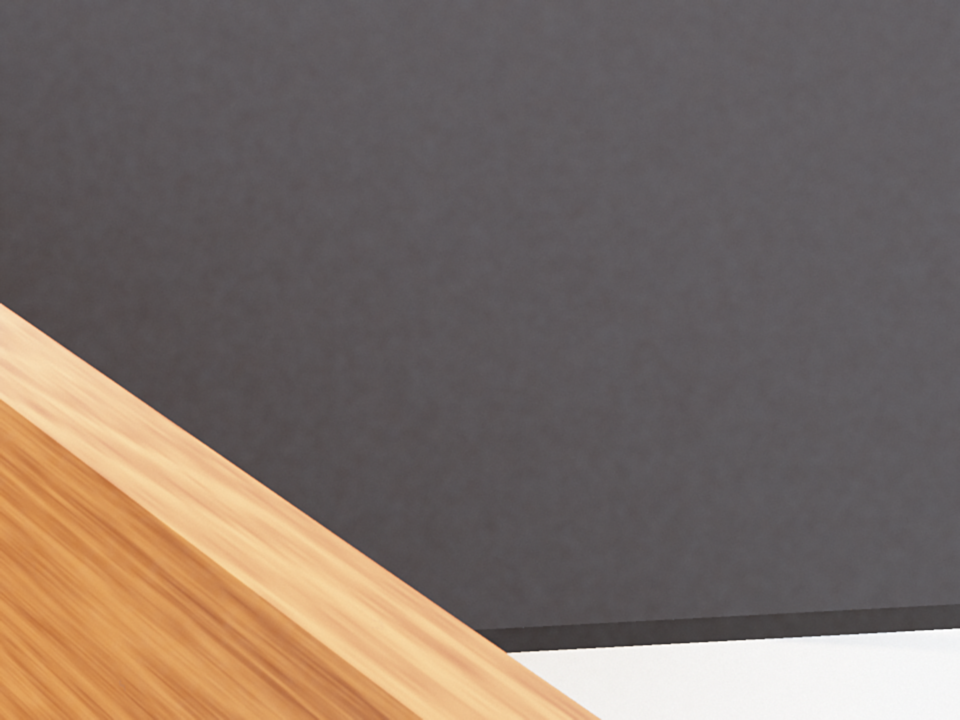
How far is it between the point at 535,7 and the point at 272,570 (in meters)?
0.455

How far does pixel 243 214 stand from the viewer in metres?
0.857

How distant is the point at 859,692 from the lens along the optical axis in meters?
1.080

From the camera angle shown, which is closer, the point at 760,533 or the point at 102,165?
the point at 102,165

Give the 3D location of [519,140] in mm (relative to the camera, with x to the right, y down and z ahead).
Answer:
(14, -75, 848)

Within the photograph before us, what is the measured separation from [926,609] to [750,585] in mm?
68

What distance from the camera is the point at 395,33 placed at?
831mm

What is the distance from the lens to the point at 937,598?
3.037 ft

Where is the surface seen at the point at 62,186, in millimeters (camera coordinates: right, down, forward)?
(-144, -60, 852)

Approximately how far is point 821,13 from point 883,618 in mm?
239

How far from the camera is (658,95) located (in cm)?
84.1

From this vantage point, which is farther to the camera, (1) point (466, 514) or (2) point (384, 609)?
(1) point (466, 514)

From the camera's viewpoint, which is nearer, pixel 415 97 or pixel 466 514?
pixel 415 97

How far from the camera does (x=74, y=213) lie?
85.6 centimetres

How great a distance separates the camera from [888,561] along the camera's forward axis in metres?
0.919

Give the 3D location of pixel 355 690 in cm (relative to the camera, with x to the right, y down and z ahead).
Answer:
(-1.9, 5.0, 37.6)

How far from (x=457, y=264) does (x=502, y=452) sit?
0.248 ft

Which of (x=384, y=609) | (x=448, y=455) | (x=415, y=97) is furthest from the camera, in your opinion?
(x=448, y=455)

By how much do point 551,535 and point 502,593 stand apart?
30 mm

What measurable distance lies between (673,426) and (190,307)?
0.179 metres

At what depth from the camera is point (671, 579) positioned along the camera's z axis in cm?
92.1

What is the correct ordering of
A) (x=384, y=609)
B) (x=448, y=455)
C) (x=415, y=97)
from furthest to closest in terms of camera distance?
1. (x=448, y=455)
2. (x=415, y=97)
3. (x=384, y=609)

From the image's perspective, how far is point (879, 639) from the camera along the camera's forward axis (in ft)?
3.670
